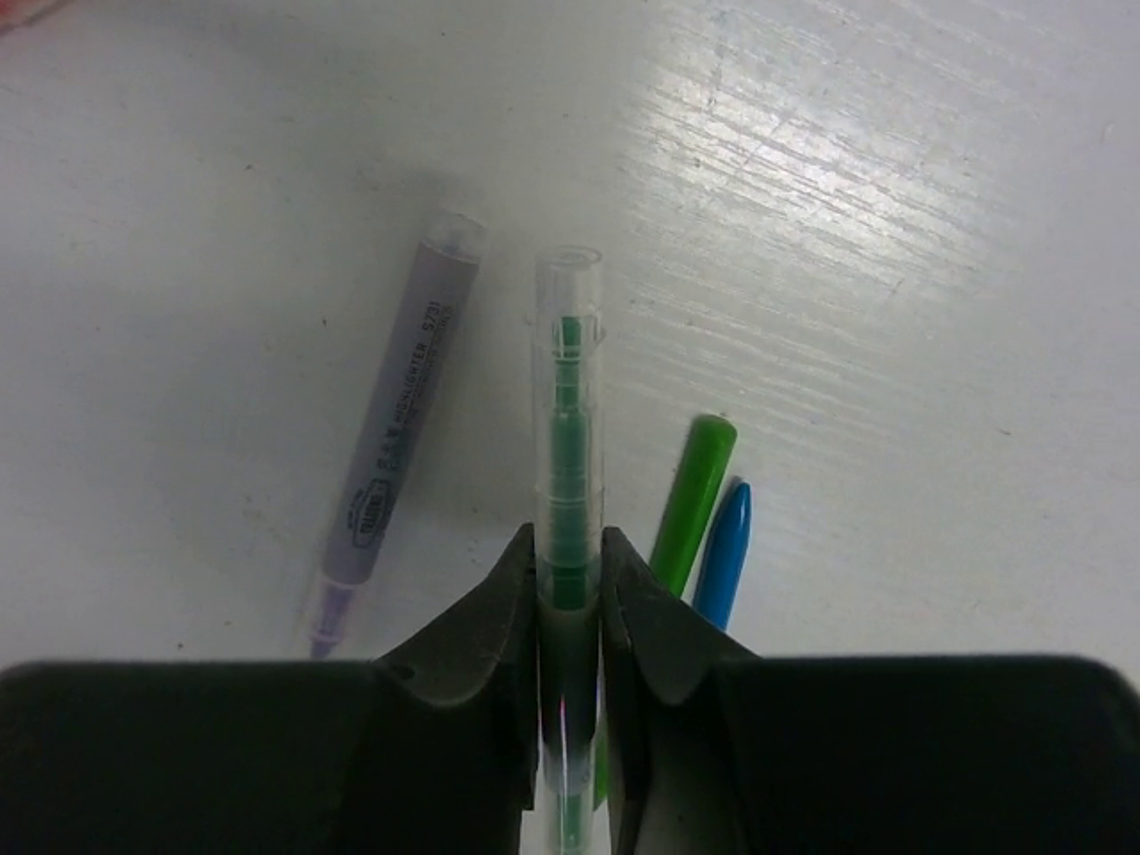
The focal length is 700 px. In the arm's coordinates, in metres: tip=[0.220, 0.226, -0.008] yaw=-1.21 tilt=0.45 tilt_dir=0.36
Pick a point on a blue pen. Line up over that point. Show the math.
Blue pen: at (725, 551)
Where the gripper would land: (569, 542)
Gap right in the image ≈ 0.035 m
Gap up in the image ≈ -0.007 m
Image right, in the arm's axes = (cos(yaw), sin(yaw)) = (cos(-1.21), sin(-1.21)) = (0.353, -0.936)
Image up, in the arm's axes = (-sin(yaw), cos(yaw)) = (0.936, 0.353)
Move = gap right * image right + gap up * image up = 0.035 * (0.353, -0.936) + (-0.007) * (0.936, 0.353) = (0.006, -0.035) m
Goal = tip + move = (0.220, 0.226) + (0.006, -0.035) = (0.226, 0.191) m
Length of the move = sqrt(0.006^2 + (-0.035)^2) = 0.036 m
Already lined up (within 0.02 m)? 0.036 >= 0.02, so no
